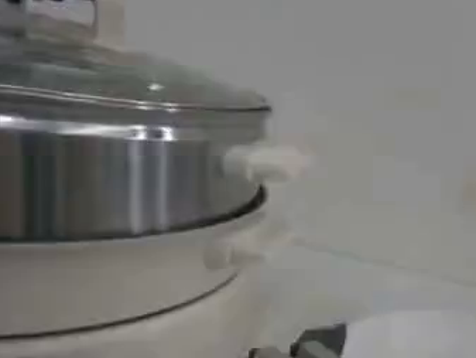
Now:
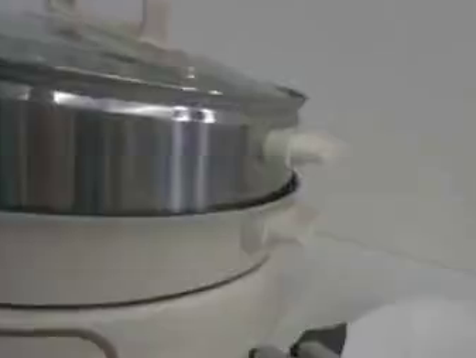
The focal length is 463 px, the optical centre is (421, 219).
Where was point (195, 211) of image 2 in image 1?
[158, 231]
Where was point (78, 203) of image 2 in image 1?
[29, 229]
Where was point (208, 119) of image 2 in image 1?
[166, 137]
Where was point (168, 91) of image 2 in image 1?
[123, 110]
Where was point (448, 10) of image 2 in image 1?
[424, 16]
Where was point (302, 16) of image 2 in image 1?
[278, 24]
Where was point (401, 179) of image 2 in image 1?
[382, 186]
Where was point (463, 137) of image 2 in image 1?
[443, 144]
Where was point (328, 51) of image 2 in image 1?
[304, 59]
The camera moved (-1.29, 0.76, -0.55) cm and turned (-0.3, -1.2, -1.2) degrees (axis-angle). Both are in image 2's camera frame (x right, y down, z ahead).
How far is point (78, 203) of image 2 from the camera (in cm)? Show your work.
Match in image 1: (29, 229)
Lens distortion: too large to triangulate
Depth by eye ~ 23.8 cm
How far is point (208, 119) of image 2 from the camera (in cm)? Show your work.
Match in image 1: (166, 137)
Lens distortion: small
Corrected for the turn = (166, 137) rotated by (0.3, 1.2, 1.2) degrees = (180, 130)
Disparity in x = 180 - 208 = -28 px
Pixels from centre = 180 - 421 = -241 px
Depth = (focal length * move right - pixels from centre * move ahead) / disparity = (463 * (-1.29) - (-241) * (-0.55)) / (-28) = (-597.27 - 132.55) / (-28) = -729.82 / (-28) = 26.1 cm
